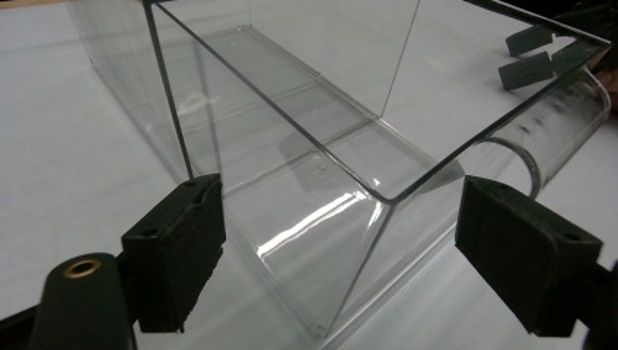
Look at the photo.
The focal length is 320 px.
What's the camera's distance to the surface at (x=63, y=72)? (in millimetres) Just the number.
253
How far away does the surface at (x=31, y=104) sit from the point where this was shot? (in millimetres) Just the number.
224
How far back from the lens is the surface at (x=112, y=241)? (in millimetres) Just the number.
162
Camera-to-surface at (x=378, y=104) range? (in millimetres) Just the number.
248
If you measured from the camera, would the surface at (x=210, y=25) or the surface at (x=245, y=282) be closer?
surface at (x=245, y=282)
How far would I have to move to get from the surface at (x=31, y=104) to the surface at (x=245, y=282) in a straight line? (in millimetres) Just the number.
208
